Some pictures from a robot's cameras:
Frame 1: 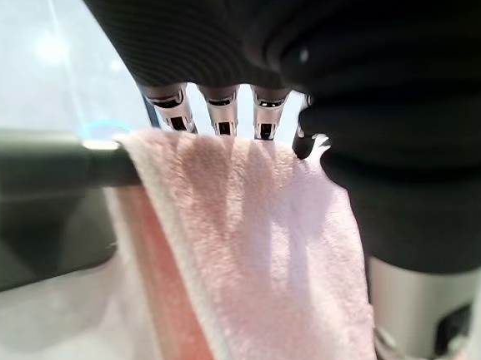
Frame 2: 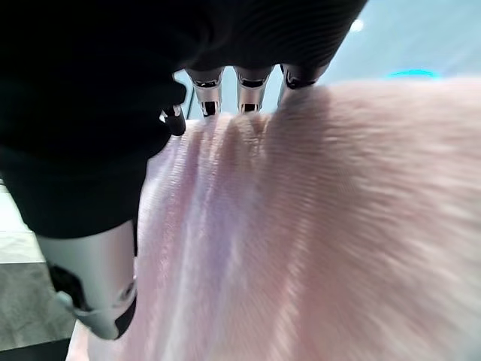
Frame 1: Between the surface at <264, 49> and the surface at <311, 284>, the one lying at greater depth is the surface at <311, 284>.
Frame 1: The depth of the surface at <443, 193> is 5 centimetres.
